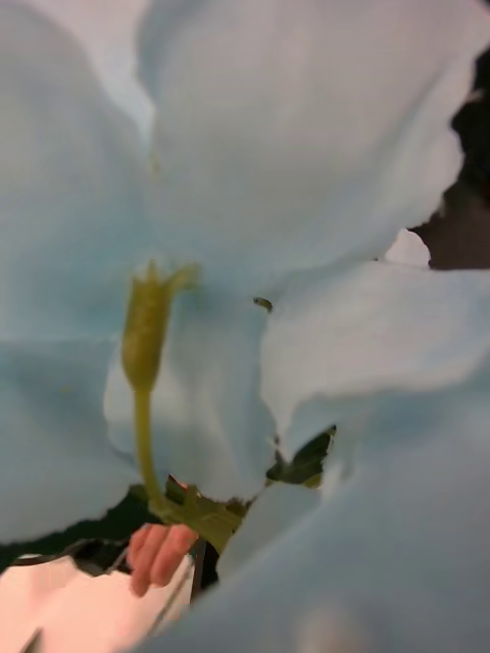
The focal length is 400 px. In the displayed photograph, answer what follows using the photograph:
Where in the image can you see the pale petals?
(246, 256)

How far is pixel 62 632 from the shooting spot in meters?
0.540

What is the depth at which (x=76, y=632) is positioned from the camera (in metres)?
0.526

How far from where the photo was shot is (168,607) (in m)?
0.476

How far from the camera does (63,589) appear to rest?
607 mm

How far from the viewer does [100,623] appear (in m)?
0.513

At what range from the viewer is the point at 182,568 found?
1.678 feet

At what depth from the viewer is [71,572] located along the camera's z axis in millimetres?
625
